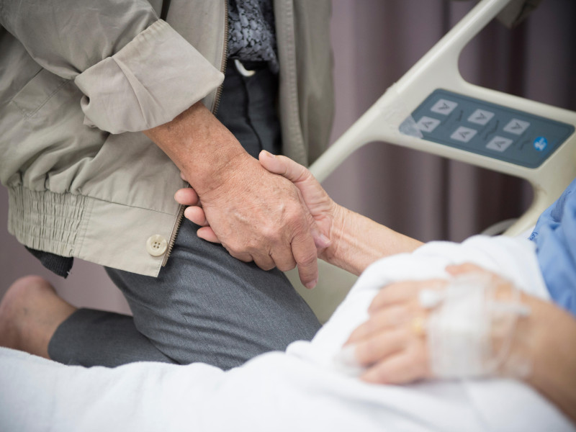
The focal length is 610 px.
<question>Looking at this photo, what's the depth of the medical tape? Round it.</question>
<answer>57 cm.</answer>
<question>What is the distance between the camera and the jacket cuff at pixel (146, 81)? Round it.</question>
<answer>80 cm.</answer>
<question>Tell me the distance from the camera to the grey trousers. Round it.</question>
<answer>88 cm.</answer>
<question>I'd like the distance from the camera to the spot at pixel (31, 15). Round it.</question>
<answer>77 cm.</answer>
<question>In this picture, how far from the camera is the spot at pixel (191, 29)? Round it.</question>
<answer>87 cm.</answer>
